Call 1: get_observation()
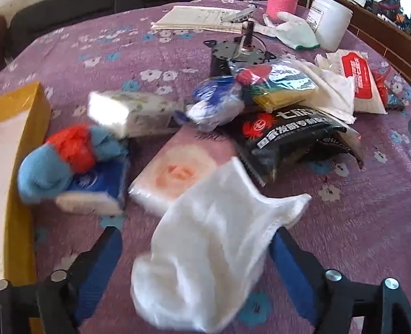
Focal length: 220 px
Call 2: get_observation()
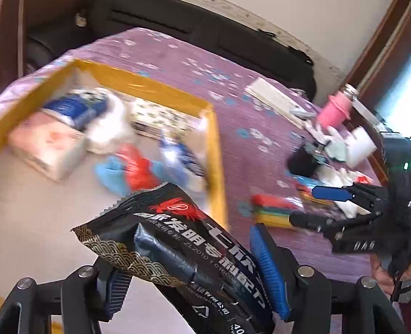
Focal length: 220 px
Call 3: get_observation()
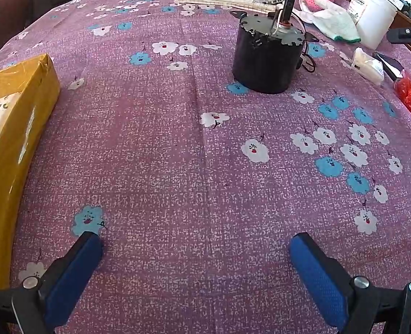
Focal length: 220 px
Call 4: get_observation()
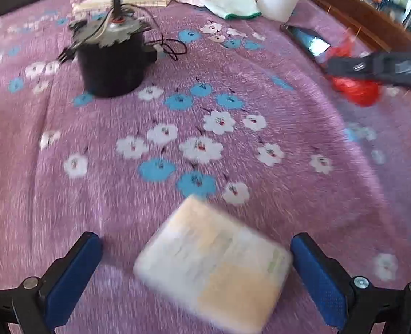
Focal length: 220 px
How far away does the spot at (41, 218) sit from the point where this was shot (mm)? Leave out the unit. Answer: 110
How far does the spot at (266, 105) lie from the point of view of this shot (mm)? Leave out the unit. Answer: 185
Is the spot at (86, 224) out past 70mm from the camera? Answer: yep
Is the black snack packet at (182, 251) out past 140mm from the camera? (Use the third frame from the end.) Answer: nope
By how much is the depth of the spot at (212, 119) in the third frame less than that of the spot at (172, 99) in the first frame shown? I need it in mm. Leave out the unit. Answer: 79
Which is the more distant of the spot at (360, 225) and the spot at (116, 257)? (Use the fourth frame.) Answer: spot at (360, 225)
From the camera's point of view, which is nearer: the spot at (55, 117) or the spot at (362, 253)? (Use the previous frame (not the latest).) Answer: spot at (362, 253)
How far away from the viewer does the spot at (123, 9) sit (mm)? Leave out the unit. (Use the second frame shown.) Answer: 1221
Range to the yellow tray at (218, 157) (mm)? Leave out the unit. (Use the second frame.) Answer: 250
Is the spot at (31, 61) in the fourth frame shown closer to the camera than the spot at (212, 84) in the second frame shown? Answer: yep
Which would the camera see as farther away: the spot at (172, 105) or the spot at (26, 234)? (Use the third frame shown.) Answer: spot at (172, 105)
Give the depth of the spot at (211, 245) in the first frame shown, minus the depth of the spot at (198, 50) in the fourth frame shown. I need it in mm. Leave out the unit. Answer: -108
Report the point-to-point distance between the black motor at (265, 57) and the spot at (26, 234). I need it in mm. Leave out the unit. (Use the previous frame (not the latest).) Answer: 214
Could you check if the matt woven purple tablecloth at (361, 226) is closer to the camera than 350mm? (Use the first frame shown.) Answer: yep
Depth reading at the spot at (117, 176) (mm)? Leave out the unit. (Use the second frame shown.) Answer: 188
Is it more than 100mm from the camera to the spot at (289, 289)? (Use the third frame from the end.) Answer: nope
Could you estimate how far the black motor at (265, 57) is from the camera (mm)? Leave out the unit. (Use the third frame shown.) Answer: 157
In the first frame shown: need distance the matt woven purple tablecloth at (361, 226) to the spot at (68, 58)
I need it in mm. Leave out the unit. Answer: 508
